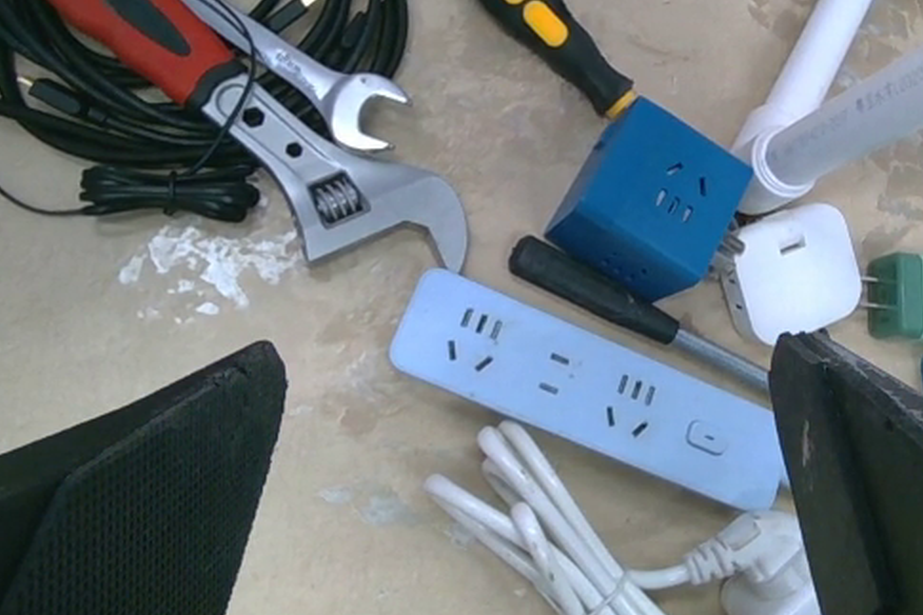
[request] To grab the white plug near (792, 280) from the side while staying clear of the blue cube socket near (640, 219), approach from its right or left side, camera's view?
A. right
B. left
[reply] A
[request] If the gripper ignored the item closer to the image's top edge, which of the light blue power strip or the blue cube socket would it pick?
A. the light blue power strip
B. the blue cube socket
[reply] A
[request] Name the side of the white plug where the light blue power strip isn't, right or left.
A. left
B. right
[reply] B
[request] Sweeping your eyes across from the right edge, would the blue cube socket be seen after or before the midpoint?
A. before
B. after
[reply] A
